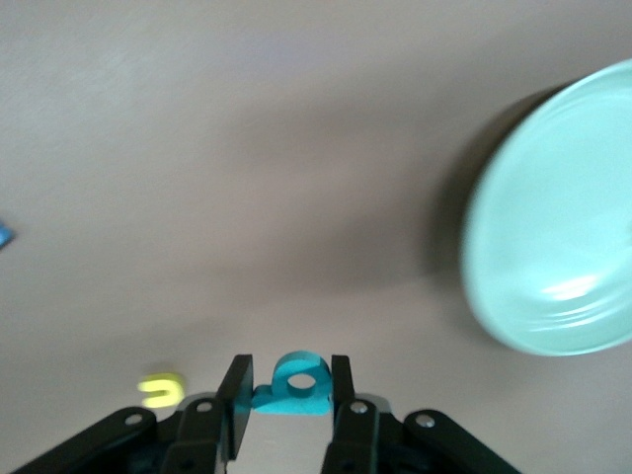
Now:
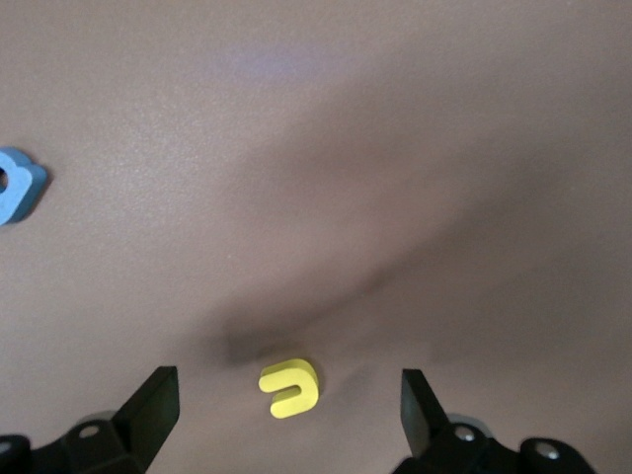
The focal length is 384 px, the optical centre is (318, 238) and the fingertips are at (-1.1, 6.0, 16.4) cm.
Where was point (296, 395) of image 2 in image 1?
[163, 395]
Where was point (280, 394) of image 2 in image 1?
[152, 393]
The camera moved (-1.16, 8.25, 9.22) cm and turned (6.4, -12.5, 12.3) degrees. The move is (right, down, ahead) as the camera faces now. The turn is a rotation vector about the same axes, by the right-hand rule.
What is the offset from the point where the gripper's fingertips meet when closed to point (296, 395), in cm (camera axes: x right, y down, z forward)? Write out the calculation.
Match in image 1: (163, 395)
Lens distortion: small
With the camera's turn undone = (163, 395) rotated by (-6.4, 12.5, -12.3) degrees = (288, 459)
Parallax in y = 459 - 395 = 64 px
Pixels from centre = 459 - 238 = 221 px
Depth = (focal length · move down - pixels from centre · move ahead) / parallax = (384 · 8.25 - 221 · 9.22) / 64 = (3168 - 2037.62) / 64 = 1130.38 / 64 = 17.7 cm
Right of the camera = (x - centre x) · depth / focal length = (296 - 318) · 17.7 / 384 = -1.0 cm
Down from the camera = (y - centre y) · depth / focal length = (395 - 238) · 17.7 / 384 = 7.2 cm
From the fingertips = (right, down, depth) - fingertips = (-1.0, 7.2, 17.7) - (-1.1, 6.0, 16.4) = (0.1, 1.2, 1.3) cm
Between the fingers? maybe
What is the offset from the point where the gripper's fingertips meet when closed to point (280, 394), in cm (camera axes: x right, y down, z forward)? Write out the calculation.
Match in image 1: (152, 393)
Lens distortion: small
With the camera's turn undone = (152, 393) rotated by (-6.4, 12.5, -12.3) degrees = (278, 458)
Parallax in y = 458 - 394 = 64 px
Pixels from centre = 458 - 238 = 220 px
Depth = (focal length · move down - pixels from centre · move ahead) / parallax = (384 · 8.25 - 220 · 9.22) / 64 = (3168 - 2028.4) / 64 = 1139.6 / 64 = 17.8 cm
Right of the camera = (x - centre x) · depth / focal length = (280 - 318) · 17.8 / 384 = -1.8 cm
Down from the camera = (y - centre y) · depth / focal length = (394 - 238) · 17.8 / 384 = 7.2 cm
From the fingertips = (right, down, depth) - fingertips = (-1.8, 7.2, 17.8) - (-1.1, 6.0, 16.4) = (-0.7, 1.2, 1.4) cm
Between the fingers? maybe
